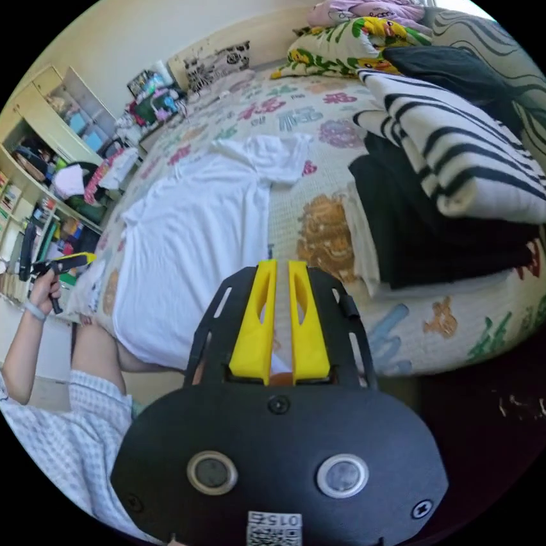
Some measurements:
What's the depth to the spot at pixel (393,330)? From the look of it, the spot at pixel (393,330) is 8.2 inches from the camera.
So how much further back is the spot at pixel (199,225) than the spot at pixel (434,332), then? The extra depth of the spot at pixel (199,225) over the spot at pixel (434,332) is 8.2 inches.
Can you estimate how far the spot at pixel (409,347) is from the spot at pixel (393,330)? Taking depth into account, the spot at pixel (393,330) and the spot at pixel (409,347) are 1.6 inches apart.
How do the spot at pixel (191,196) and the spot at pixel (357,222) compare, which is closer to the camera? Between the spot at pixel (191,196) and the spot at pixel (357,222), the one closer to the camera is the spot at pixel (357,222).
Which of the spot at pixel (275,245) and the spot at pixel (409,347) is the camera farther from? Checking the spot at pixel (275,245) against the spot at pixel (409,347), the farther from the camera turns out to be the spot at pixel (275,245).
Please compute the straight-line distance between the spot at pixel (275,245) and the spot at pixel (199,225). A straight line from the spot at pixel (275,245) to the spot at pixel (199,225) would be 8.0 inches long.
